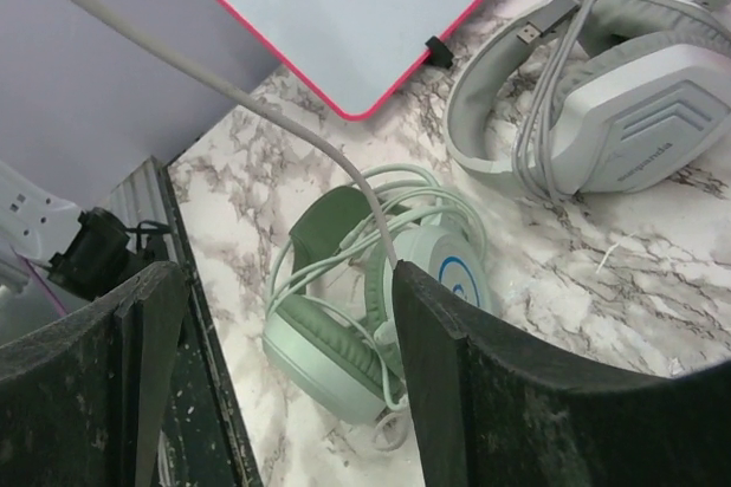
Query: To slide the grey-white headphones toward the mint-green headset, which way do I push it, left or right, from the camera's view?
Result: Left
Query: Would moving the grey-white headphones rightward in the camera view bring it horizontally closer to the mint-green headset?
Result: No
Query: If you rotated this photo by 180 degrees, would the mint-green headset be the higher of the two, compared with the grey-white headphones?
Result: Yes
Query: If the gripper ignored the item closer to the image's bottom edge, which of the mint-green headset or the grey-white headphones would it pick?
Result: The grey-white headphones
